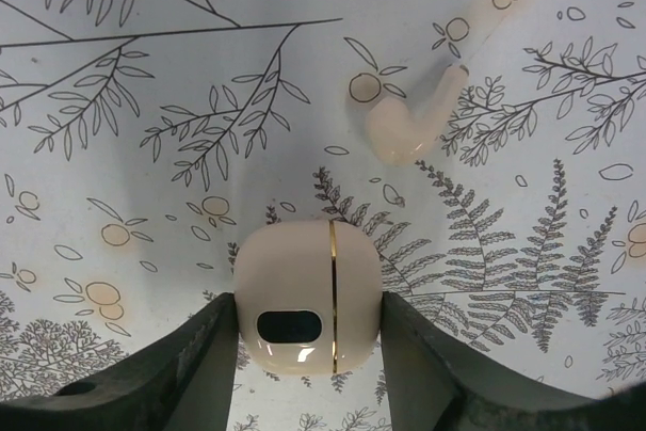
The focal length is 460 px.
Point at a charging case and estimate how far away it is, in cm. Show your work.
Location: (308, 271)
Opposite edges: (307, 222), (307, 373)
Size in the image = 373 - 222 = 151 px
Actual size ≈ 4.6 cm
Depth = focal length * actual size / size in the image = 460 * 4.6 / 151 = 14.0 cm
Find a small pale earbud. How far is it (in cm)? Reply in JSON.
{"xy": [402, 138], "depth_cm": 12.1}
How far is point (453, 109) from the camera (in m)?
0.13
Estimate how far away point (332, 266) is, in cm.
13.1
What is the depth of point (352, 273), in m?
0.13
